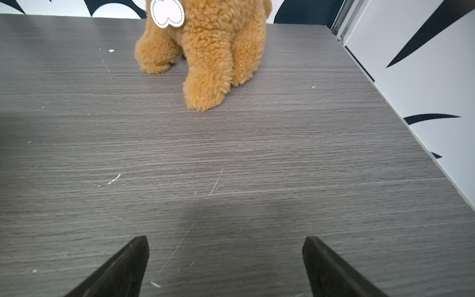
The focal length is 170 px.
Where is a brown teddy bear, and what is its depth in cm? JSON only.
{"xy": [213, 51], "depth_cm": 17.5}
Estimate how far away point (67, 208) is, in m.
0.135
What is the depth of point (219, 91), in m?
0.193
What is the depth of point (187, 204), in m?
0.142
